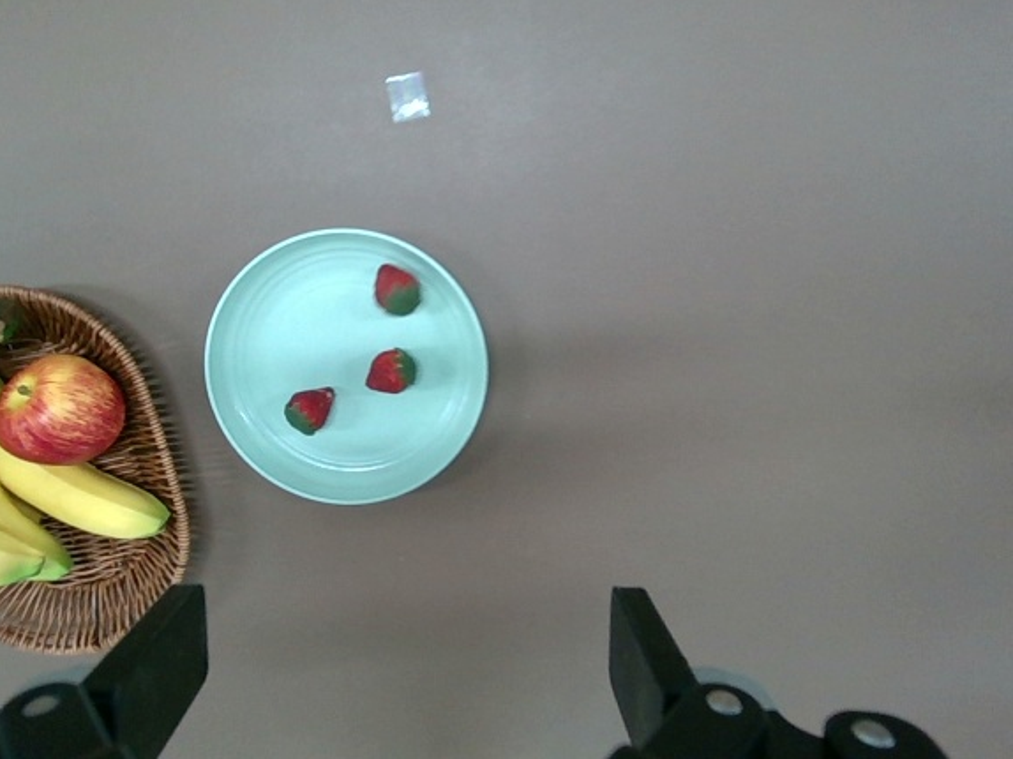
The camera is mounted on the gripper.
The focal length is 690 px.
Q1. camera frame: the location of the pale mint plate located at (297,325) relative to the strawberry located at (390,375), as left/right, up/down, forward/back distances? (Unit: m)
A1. left by 0.069m, then up by 0.034m, then forward by 0.027m

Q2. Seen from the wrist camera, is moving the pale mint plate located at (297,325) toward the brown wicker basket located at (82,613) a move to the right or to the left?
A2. left

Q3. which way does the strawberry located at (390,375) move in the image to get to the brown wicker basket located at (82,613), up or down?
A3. down

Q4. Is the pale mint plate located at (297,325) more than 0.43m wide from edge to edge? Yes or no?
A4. no

